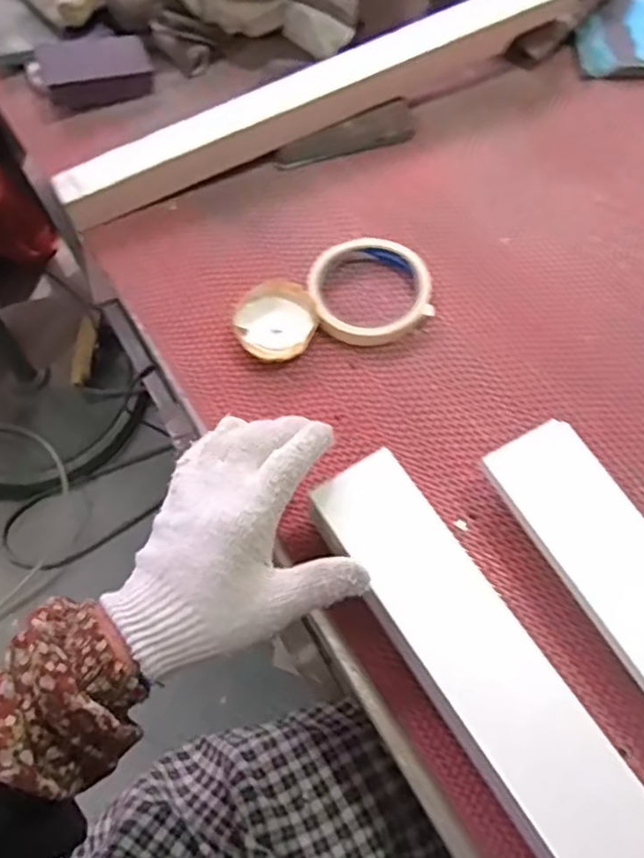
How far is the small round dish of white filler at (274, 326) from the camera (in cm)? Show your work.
Edge pixels: (231, 320), (318, 320)
Real size ≈ 6.8 cm
Size in the image = 318 − 231 = 87 px
Focal length ≈ 680 px
Depth = focal length × real size ÷ size in the image = 680 × 6.8 ÷ 87 = 53.1 cm
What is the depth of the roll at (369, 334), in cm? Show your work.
Edge pixels: (307, 290), (432, 290)
Real size ≈ 9.9 cm
Size in the image = 432 − 307 = 125 px
Depth = focal length × real size ÷ size in the image = 680 × 9.9 ÷ 125 = 53.9 cm
